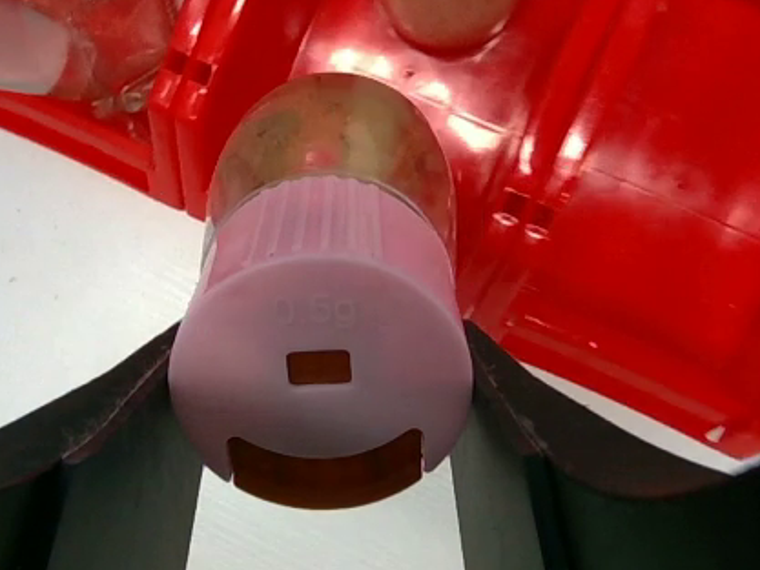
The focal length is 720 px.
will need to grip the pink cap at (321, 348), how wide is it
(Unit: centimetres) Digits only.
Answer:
4.3
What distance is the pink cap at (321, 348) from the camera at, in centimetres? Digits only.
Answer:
10.2
